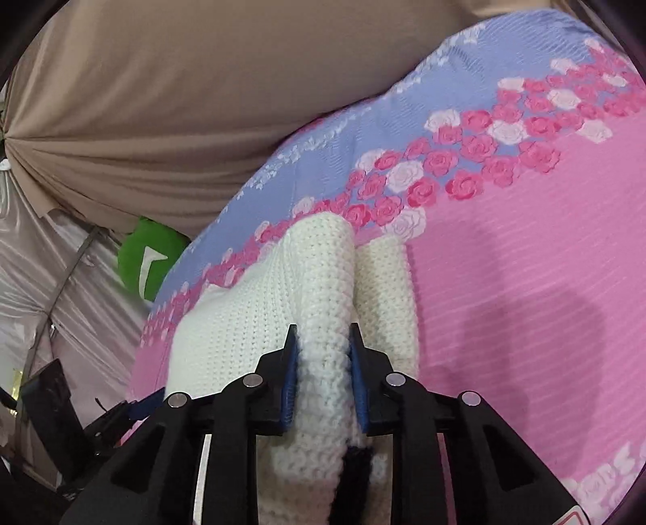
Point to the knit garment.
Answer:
(315, 291)

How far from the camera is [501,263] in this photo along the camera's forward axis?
0.103m

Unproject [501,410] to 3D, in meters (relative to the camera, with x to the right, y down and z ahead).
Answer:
(0.076, 0.061, 0.070)

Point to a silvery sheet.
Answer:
(40, 283)

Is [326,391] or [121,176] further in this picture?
[121,176]

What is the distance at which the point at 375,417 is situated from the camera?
6.4 centimetres

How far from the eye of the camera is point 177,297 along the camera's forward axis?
49.7cm

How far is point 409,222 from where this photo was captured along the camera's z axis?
6.35 inches

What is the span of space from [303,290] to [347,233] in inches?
1.64

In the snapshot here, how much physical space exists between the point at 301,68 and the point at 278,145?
0.183 meters

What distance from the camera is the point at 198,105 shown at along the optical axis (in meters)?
0.331

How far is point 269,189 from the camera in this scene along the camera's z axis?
1.142 ft

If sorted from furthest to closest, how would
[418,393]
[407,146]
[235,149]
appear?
[235,149], [407,146], [418,393]

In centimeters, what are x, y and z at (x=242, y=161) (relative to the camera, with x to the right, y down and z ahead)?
(-17.1, -22.9, 48.2)

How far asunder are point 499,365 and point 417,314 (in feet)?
0.177

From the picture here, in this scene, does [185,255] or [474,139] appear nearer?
[474,139]

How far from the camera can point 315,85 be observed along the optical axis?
0.317 metres

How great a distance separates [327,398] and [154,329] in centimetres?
72.1

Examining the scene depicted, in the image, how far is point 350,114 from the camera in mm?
311
